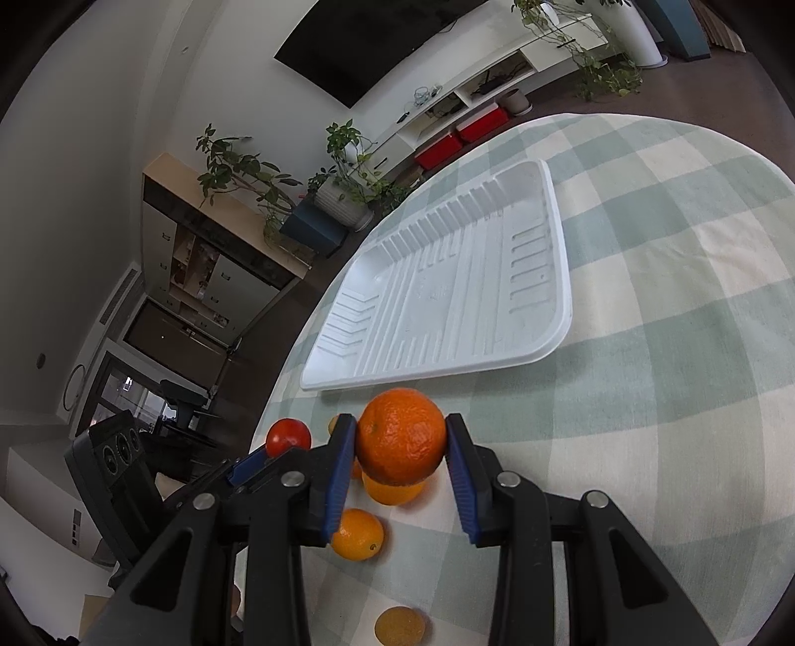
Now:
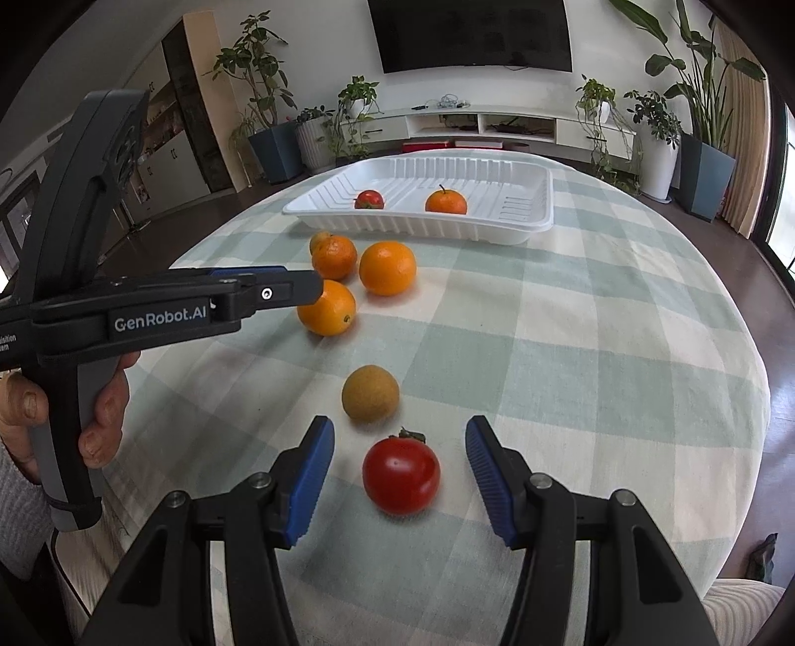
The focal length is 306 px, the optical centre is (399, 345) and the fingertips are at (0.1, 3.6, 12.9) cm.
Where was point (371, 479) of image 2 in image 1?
out of view
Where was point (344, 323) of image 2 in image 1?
[372, 550]
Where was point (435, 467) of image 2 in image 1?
out of view
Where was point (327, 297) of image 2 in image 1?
[349, 534]
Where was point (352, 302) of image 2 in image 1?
[376, 527]
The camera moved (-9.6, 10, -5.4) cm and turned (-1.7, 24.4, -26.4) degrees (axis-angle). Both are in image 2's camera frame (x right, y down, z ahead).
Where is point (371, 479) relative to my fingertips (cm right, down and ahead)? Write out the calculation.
Match in image 1: out of view, so can't triangulate
Estimated depth ≈ 11.1 cm
Right of the camera ≈ -1.1 cm
Down from the camera ≈ 5.2 cm
Offset = (right, down, depth) - fingertips = (-1.1, 5.2, 11.1) - (0.1, 3.6, 12.9) = (-1.2, 1.6, -1.8) cm
Between the fingers? maybe
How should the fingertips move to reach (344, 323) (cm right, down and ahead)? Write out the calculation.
Match in image 1: (372, 550)
Lens distortion: too large to triangulate
Estimated depth ≈ 18.3 cm
Right of the camera = (x - centre x) * depth / focal length = (344 - 399) * 18.3 / 306 = -3.3 cm
Down from the camera = (y - centre y) * depth / focal length = (323 - 345) * 18.3 / 306 = -1.3 cm
Offset = (right, down, depth) - fingertips = (-3.3, -1.3, 18.3) - (0.1, 3.6, 12.9) = (-3.4, -4.9, 5.4) cm
Between the fingers? no
